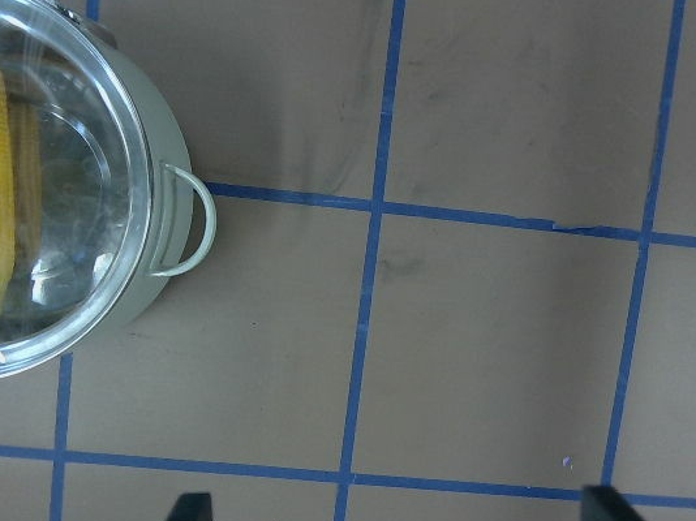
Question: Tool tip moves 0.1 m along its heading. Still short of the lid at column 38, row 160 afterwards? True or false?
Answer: true

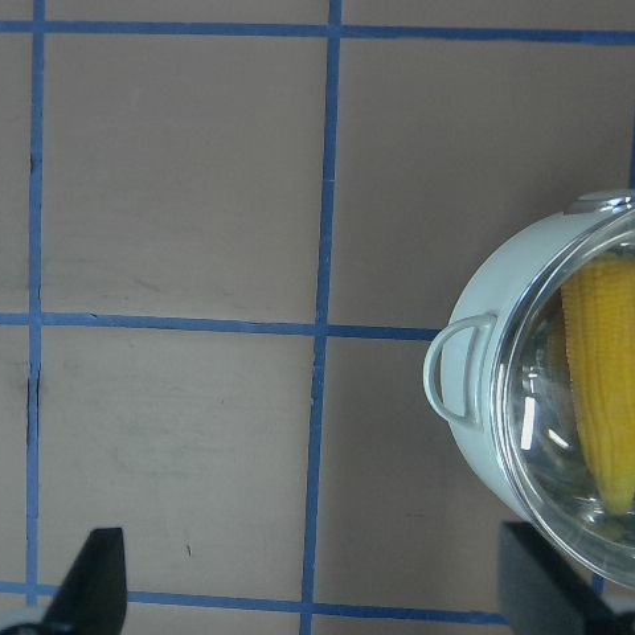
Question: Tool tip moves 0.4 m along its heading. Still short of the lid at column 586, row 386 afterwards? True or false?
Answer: false

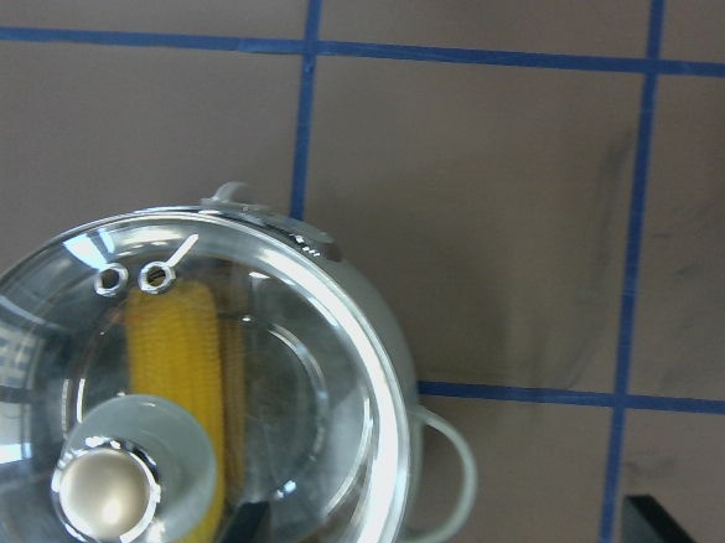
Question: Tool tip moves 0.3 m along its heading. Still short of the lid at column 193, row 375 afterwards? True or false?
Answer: false

